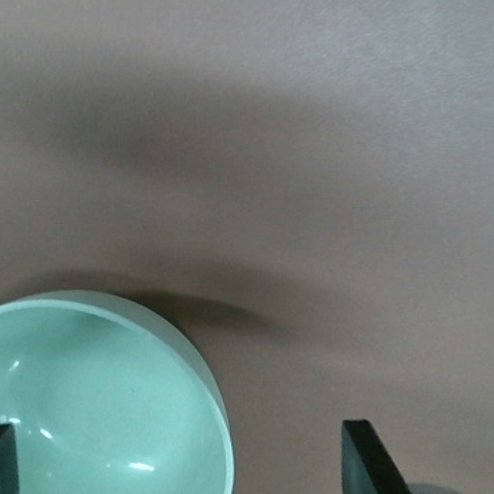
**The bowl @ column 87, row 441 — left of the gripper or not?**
yes

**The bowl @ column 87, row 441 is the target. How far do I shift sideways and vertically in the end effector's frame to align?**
left by 5.4 cm, down by 6.1 cm

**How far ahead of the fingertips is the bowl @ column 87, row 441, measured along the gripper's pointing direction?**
10.8 cm

